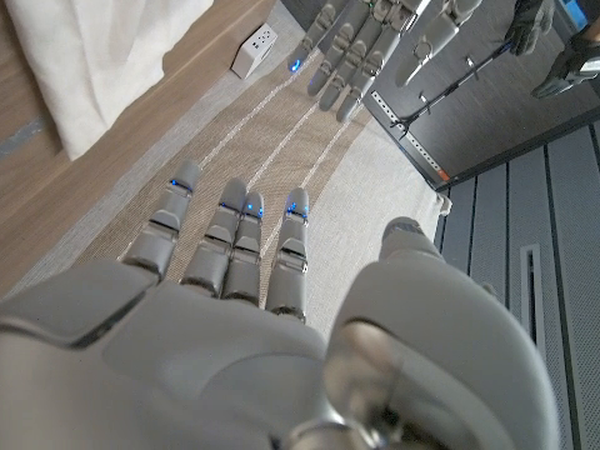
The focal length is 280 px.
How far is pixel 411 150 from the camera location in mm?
2247

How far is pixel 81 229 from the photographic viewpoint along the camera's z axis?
1.470 feet

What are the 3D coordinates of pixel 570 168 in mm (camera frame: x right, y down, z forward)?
(1466, -282, 1654)

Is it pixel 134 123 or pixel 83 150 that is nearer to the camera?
pixel 83 150

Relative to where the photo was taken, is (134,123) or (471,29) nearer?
(134,123)

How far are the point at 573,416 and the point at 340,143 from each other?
3.905 ft

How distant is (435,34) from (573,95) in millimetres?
2019

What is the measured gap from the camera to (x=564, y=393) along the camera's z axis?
3.547 ft

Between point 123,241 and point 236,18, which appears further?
point 236,18

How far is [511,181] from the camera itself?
188.4 cm

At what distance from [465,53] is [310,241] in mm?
1672

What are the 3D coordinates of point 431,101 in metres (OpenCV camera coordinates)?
(0.862, -0.748, 1.943)

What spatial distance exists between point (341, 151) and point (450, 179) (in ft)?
5.729

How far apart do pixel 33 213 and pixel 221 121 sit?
442 mm

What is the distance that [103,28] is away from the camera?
0.218 meters

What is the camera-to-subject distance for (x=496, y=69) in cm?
172.5

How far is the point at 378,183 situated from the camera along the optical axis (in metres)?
0.930

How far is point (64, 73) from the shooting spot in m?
0.207

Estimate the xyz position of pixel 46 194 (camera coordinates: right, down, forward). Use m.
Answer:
(-0.313, -0.035, 0.320)

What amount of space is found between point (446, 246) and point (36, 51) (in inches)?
83.03

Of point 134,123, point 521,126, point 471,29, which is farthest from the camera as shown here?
point 521,126

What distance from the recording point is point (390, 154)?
101.9 cm

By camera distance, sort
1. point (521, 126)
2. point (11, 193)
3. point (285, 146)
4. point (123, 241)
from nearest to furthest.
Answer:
point (11, 193) → point (123, 241) → point (285, 146) → point (521, 126)
